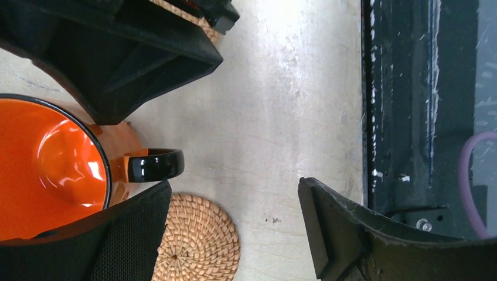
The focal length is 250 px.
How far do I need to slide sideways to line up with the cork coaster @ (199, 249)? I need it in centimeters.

left by 3.8 centimeters

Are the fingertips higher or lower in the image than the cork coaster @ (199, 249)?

higher

